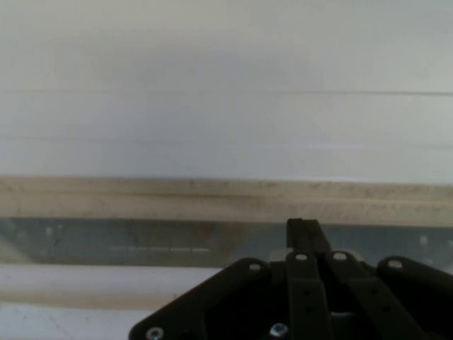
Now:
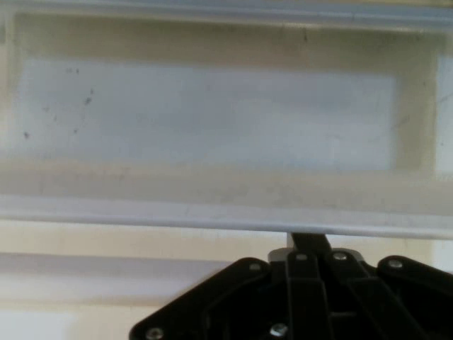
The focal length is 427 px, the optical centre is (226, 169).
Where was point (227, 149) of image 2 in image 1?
out of view
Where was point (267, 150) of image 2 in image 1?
out of view
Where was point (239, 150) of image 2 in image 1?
out of view
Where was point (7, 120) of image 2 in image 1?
out of view
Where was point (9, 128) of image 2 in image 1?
out of view
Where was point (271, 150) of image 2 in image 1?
out of view
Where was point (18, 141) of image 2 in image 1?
out of view
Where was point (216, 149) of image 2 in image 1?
out of view
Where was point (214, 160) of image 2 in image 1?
out of view
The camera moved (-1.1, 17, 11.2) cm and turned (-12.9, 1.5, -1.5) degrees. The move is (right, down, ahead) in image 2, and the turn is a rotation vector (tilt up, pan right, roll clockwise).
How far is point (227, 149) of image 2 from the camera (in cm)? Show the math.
Match in image 1: out of view, so can't triangulate
Depth ≈ 36.4 cm
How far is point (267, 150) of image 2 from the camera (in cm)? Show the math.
Match in image 1: out of view, so can't triangulate
Depth ≈ 36.5 cm
